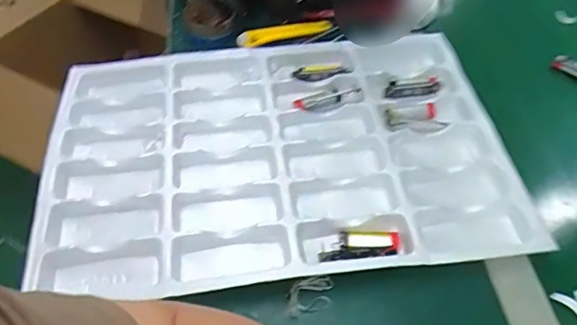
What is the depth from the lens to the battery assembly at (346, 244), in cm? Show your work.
Edge pixels: (304, 249), (400, 240)
True span across the view ≈ 8.8 cm
Span in pixels = √((400 - 304)² + (249 - 240)²) = 96 px
Focal length ≈ 510 px
Distance from the camera = focal length × true span / span in pixels = 510 × 8.8 / 96 = 46.8 cm
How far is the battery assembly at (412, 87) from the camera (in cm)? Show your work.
Edge pixels: (384, 91), (441, 85)
True span across the view ≈ 6.8 cm
Span in pixels = √((441 - 384)² + (91 - 85)²) = 57 px
Distance from the camera = focal length × true span / span in pixels = 510 × 6.8 / 57 = 60.8 cm
